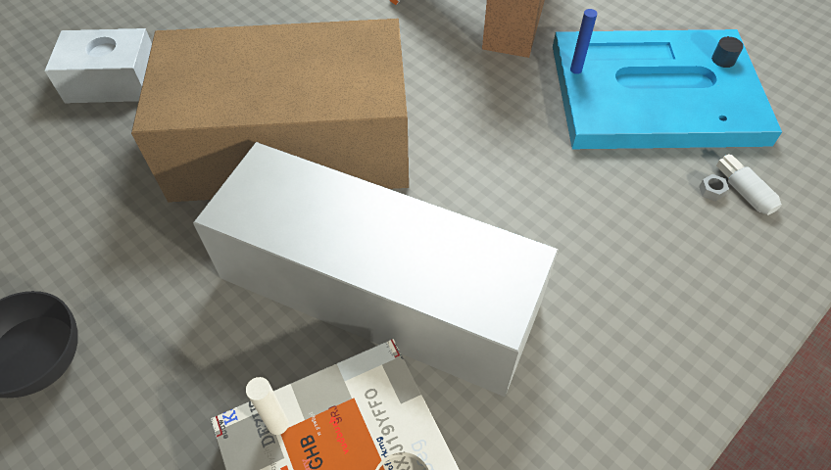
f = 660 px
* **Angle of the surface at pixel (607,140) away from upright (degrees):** 0
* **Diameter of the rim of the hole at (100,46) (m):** 0.02
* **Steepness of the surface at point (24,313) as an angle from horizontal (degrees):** 63
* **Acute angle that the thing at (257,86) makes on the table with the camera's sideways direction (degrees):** 4
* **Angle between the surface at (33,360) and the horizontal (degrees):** 0
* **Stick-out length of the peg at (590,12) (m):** 0.05
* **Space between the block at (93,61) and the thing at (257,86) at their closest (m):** 0.03
